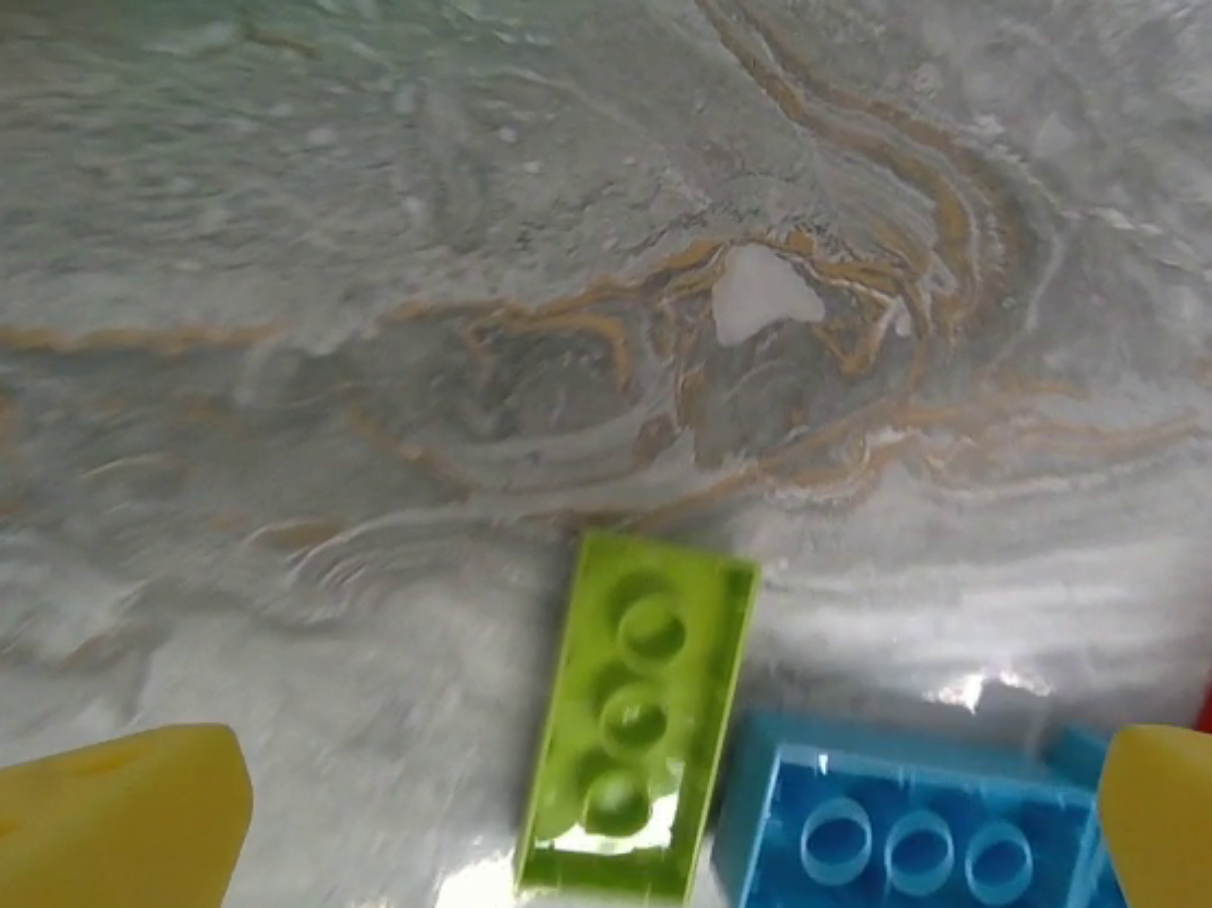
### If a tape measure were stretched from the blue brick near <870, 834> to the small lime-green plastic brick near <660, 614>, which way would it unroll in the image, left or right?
left

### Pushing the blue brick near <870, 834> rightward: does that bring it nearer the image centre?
no

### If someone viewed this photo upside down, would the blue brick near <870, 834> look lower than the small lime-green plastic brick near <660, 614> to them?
no

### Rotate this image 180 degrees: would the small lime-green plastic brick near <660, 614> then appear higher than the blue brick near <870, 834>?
no

